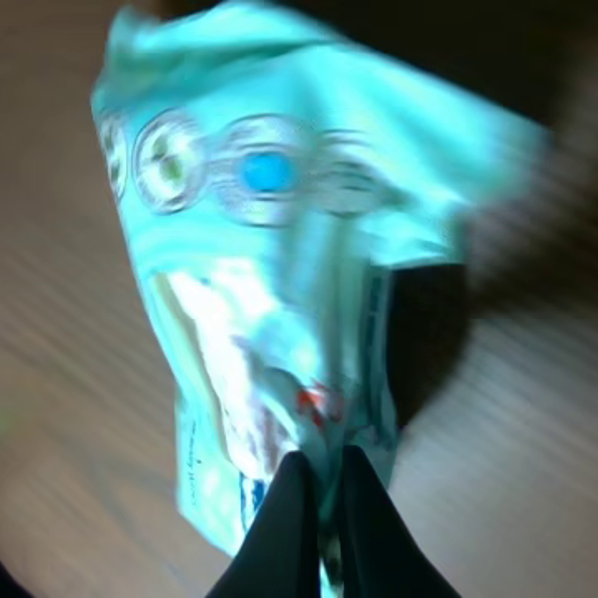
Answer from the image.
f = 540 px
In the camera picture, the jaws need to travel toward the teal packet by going up.
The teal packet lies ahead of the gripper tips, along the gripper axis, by 1.7 centimetres.
